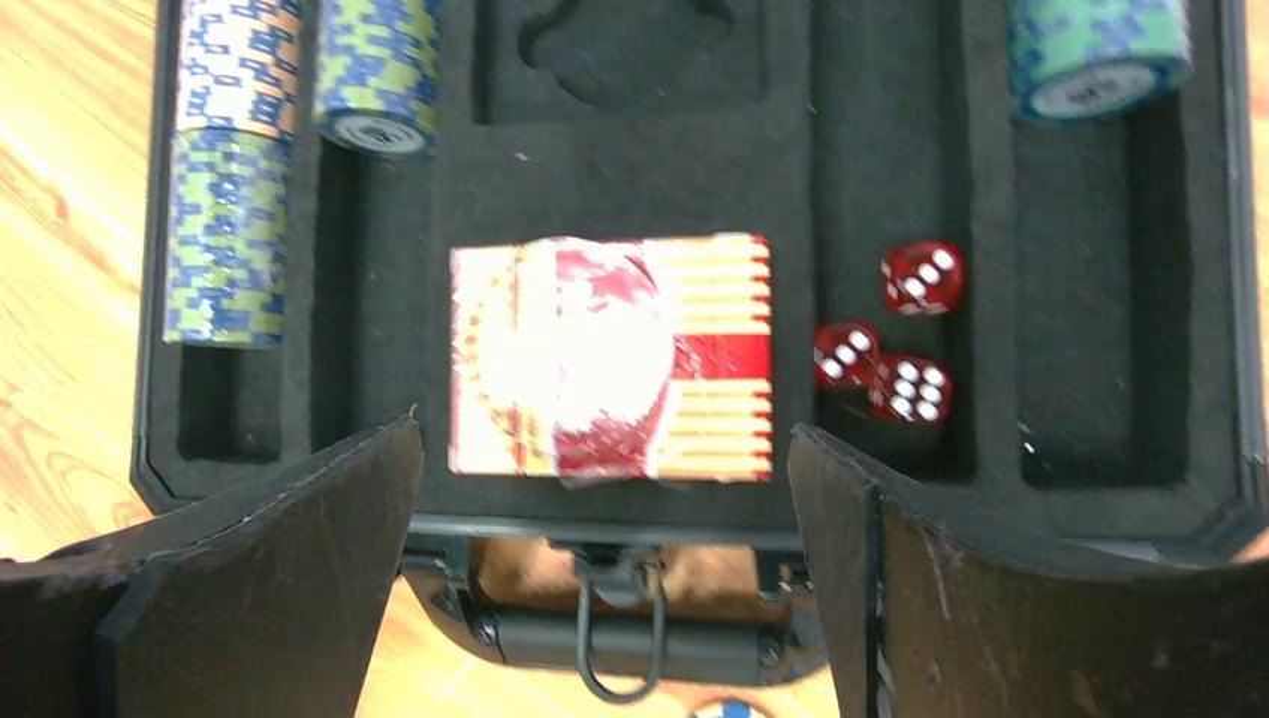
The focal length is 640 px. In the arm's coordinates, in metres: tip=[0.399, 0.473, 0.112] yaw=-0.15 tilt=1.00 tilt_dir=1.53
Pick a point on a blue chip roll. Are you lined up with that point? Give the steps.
Blue chip roll: pixel (1099, 51)
Spot straight below the gripper: (623, 431)
Gap right in the image ≈ 0.121 m
Gap up in the image ≈ 0.092 m
Image right, in the arm's axes = (cos(yaw), sin(yaw)) = (cos(-0.15), sin(-0.15)) = (0.989, -0.149)
Image up, in the arm's axes = (-sin(yaw), cos(yaw)) = (0.149, 0.989)
Move = gap right · image right + gap up · image up = 0.121 · (0.989, -0.149) + 0.092 · (0.149, 0.989) = (0.133, 0.073) m
New position = tip + move = (0.399, 0.473) + (0.133, 0.073) = (0.532, 0.546) m
Length of the move = √(0.133² + 0.073²) = 0.152 m
Lined up (within 0.02 m)? 0.152 ≥ 0.02, so no
